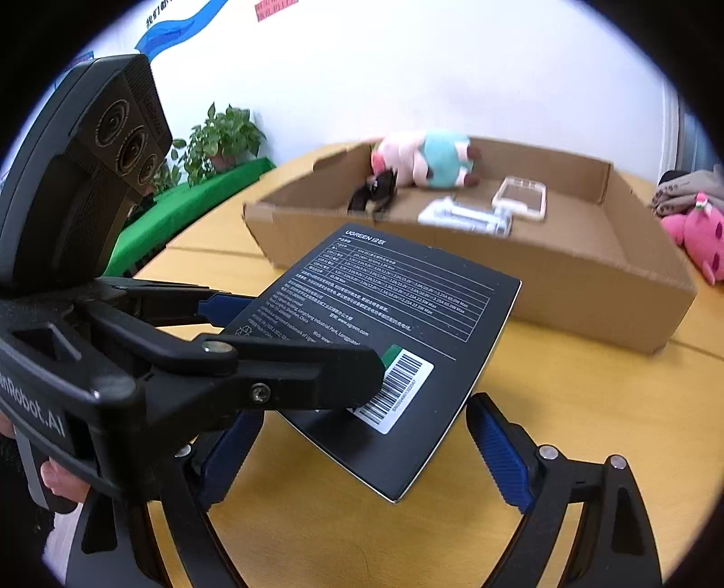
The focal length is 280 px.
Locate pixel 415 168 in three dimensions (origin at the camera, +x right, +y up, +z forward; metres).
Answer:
(0.077, 0.220, 0.376)

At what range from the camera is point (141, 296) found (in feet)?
0.312

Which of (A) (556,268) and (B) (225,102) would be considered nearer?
(A) (556,268)

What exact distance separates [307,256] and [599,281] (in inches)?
7.29

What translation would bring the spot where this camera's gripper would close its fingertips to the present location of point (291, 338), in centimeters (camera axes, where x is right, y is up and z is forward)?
(-2.9, 2.7, -2.5)

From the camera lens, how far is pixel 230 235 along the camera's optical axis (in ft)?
1.466

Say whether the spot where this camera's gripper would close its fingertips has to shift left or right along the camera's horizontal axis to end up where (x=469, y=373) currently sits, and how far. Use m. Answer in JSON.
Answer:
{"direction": "right", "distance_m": 0.032}

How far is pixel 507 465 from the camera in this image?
0.066m

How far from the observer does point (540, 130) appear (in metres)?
0.612

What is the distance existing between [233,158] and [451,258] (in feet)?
4.598

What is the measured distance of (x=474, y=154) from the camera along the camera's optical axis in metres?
0.315

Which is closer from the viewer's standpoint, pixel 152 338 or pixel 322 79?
pixel 152 338

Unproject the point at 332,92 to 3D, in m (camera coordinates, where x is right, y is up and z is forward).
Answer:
(-0.120, 0.844, 0.812)

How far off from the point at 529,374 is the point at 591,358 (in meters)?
0.063

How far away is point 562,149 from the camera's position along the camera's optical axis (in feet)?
2.017

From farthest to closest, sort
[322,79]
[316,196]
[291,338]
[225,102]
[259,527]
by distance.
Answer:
[225,102] → [322,79] → [316,196] → [259,527] → [291,338]

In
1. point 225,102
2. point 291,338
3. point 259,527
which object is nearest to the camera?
point 291,338

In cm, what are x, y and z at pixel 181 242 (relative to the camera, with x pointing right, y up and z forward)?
(-39.6, 15.6, 49.7)

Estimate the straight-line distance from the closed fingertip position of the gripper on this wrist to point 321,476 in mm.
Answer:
72

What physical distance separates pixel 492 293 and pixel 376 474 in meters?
0.077

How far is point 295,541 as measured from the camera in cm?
11.9

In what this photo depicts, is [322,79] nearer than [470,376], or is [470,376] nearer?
[470,376]

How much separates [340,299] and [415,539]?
0.134m

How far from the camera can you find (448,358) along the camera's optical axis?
8.8cm

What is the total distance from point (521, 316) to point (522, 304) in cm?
1.6

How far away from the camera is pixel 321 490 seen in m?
0.142

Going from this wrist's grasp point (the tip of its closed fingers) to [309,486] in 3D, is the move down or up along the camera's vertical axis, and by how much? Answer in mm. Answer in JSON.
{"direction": "down", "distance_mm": 69}
